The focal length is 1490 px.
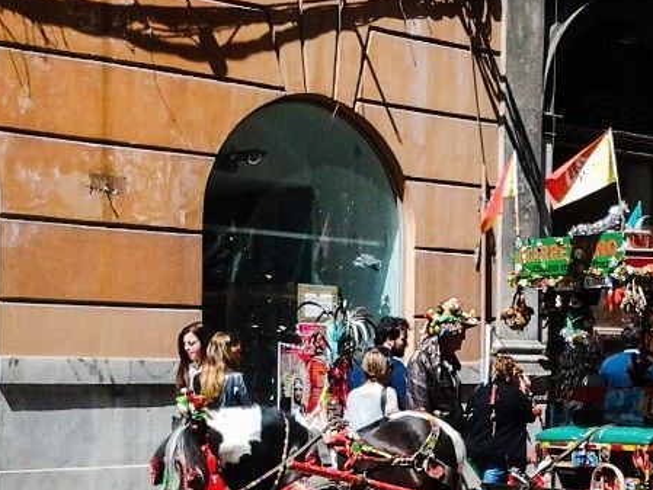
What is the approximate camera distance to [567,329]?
1118 cm

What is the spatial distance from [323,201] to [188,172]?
1.76m

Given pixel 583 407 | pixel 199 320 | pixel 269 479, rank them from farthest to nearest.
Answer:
pixel 199 320 → pixel 583 407 → pixel 269 479

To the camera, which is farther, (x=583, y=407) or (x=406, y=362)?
(x=406, y=362)

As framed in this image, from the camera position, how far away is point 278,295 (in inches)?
554

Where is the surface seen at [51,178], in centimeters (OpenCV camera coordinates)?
(-224, -54, 1237)

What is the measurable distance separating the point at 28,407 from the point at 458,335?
3.55m

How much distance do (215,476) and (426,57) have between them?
7459 mm

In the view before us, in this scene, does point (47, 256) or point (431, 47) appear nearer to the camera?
point (47, 256)

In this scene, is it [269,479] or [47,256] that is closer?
[269,479]

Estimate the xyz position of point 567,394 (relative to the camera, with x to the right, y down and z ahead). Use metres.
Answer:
(1.86, 1.15, 11.38)

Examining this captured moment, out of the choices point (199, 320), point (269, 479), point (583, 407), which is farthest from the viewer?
point (199, 320)

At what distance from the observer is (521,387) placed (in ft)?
37.5

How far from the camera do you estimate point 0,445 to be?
12.1 meters

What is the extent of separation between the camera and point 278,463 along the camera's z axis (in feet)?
28.3

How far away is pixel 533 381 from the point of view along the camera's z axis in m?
15.1

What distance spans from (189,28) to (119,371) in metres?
3.06

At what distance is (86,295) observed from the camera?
12521 mm

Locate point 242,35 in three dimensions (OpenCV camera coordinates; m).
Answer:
(-0.75, -1.88, 13.55)

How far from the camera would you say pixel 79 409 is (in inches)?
490

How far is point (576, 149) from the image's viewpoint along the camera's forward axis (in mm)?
16245

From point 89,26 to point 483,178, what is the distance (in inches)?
179

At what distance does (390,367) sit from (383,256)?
10.5 feet
